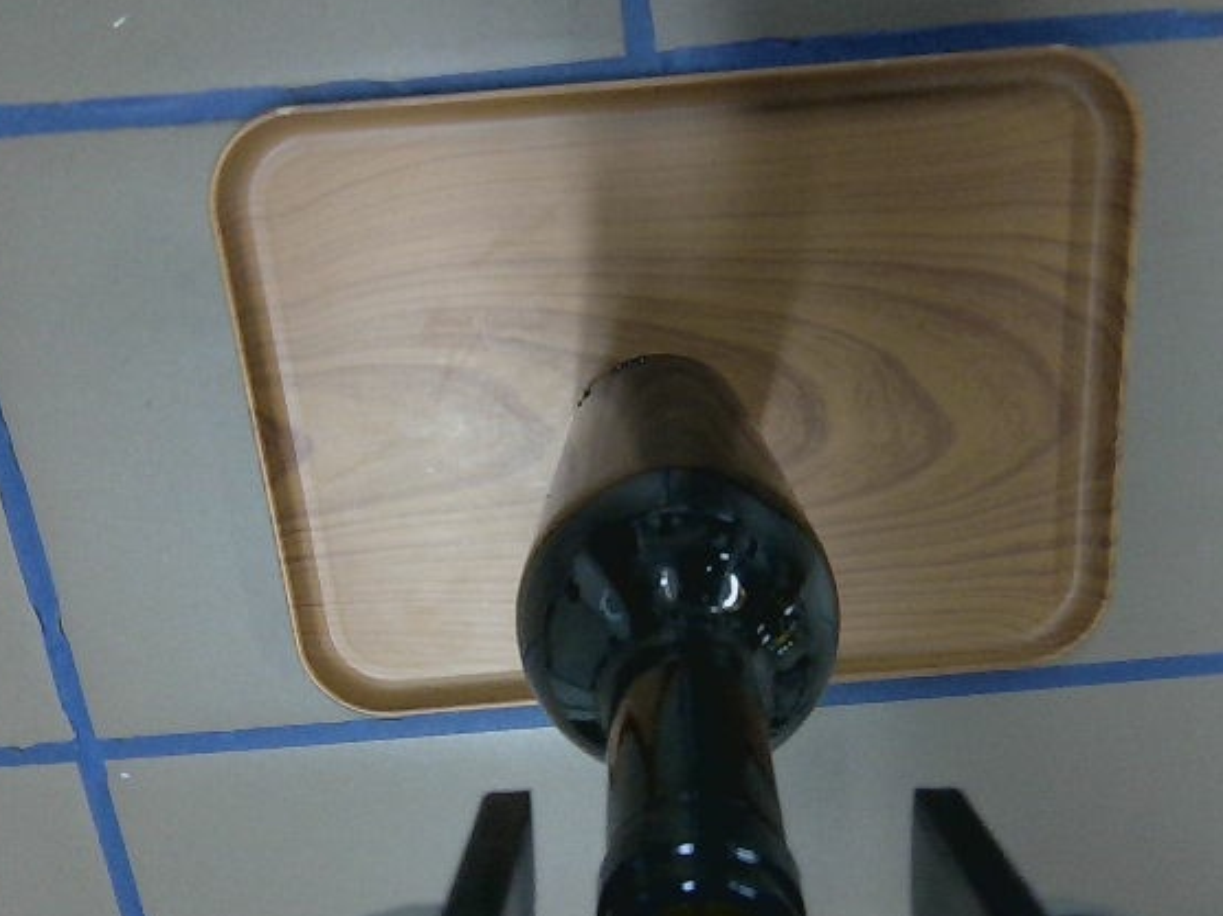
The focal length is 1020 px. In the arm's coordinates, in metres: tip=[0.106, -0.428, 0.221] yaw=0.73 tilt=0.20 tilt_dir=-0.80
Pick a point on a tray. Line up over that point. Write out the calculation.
Tray: pixel (890, 244)
Going straight down, the gripper lands at: (719, 842)
Offset right in the image ≈ 0.077 m
Offset up in the image ≈ 0.074 m
Image right, in the arm's axes = (cos(yaw), sin(yaw)) = (cos(0.73), sin(0.73)) = (0.745, 0.667)
Image up, in the arm's axes = (-sin(yaw), cos(yaw)) = (-0.667, 0.745)
Move = offset right × image right + offset up × image up = 0.077 × (0.745, 0.667) + 0.074 × (-0.667, 0.745) = (0.008, 0.106) m
New position = tip + move = (0.106, -0.428) + (0.008, 0.106) = (0.114, -0.322) m
Distance to move = √(0.008² + 0.106²) = 0.106 m
Lined up already (within 0.02 m)? 0.106 ≥ 0.02, so no
